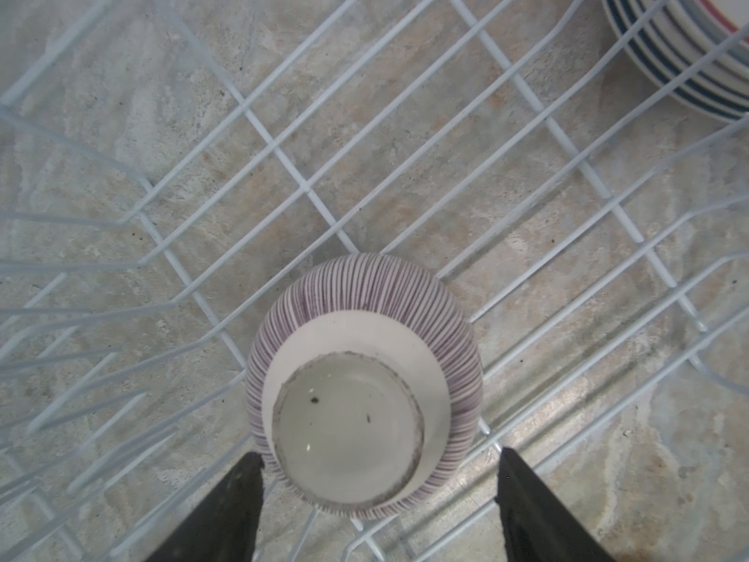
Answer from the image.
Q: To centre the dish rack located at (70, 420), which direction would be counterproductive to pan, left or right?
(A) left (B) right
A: B
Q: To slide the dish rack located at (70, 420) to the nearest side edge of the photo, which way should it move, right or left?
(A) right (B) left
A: B
